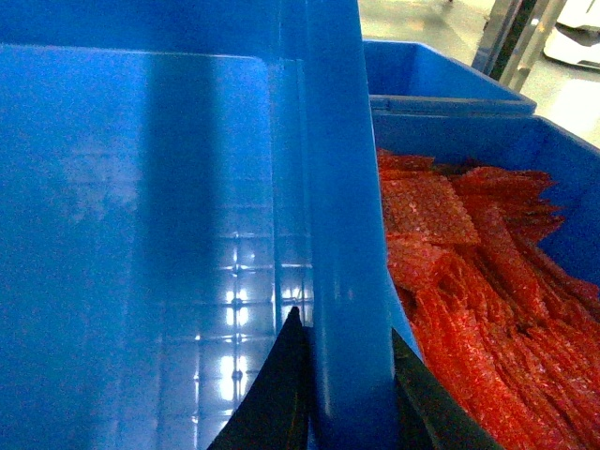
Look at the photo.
deeper object, the blue crate @ (525, 142) vs the point at (241, 286): The blue crate @ (525, 142).
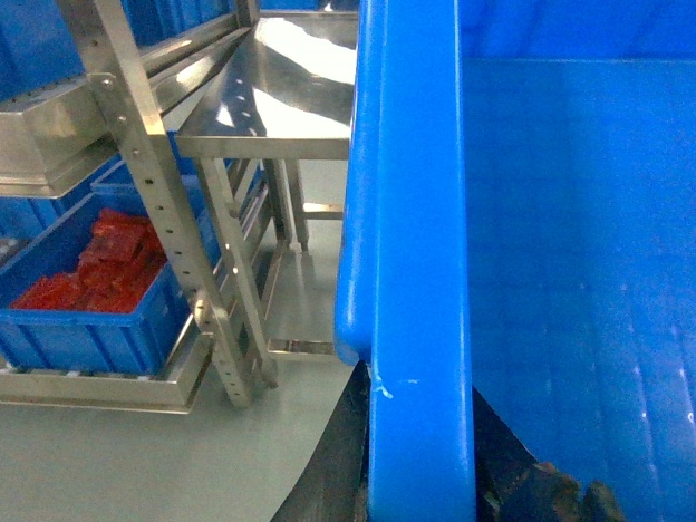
deeper object, the point at (607, 469) vs the point at (342, 476): The point at (607, 469).
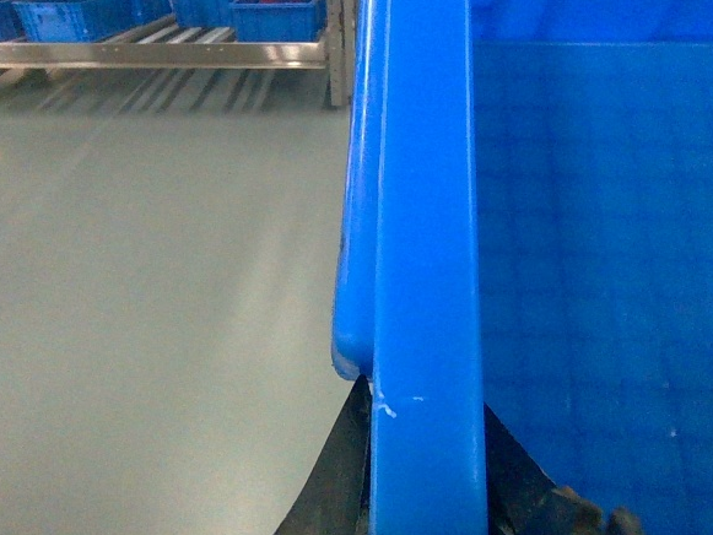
deeper object, the point at (351, 309) vs the point at (617, 33): The point at (617, 33).
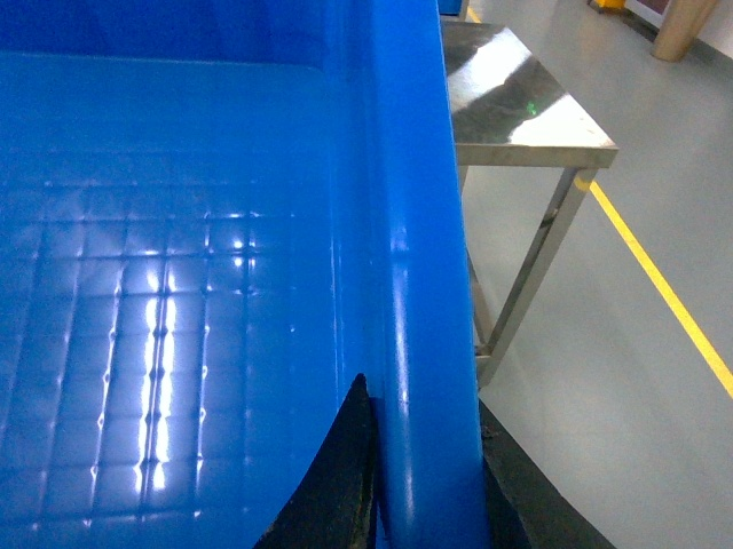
deeper object, the steel table @ (521, 109) vs the point at (91, 490): The steel table @ (521, 109).
